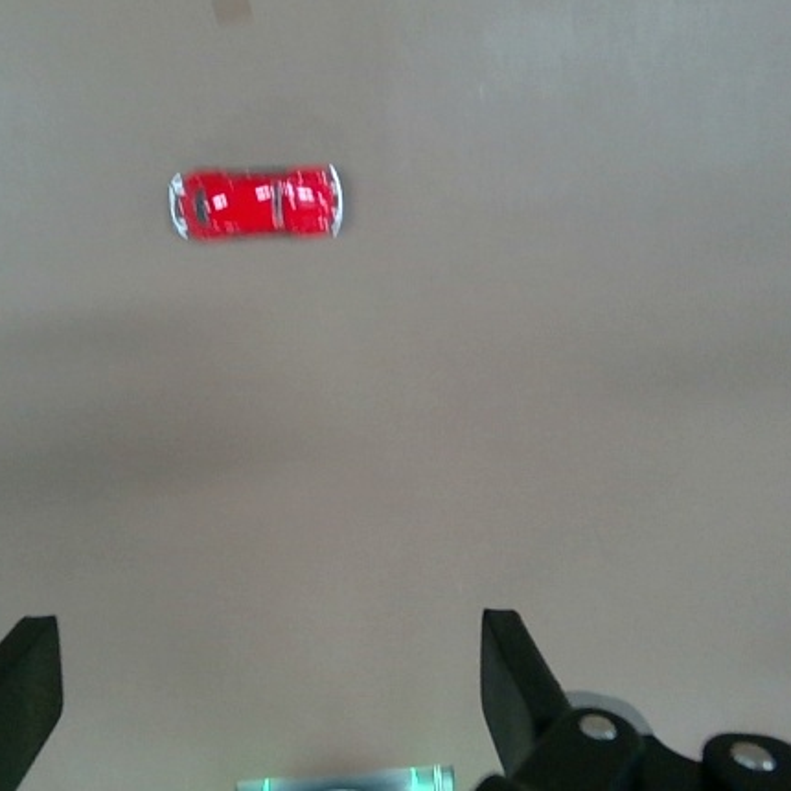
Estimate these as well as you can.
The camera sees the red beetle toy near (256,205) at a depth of 49cm.
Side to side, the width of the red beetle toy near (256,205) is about 4cm.
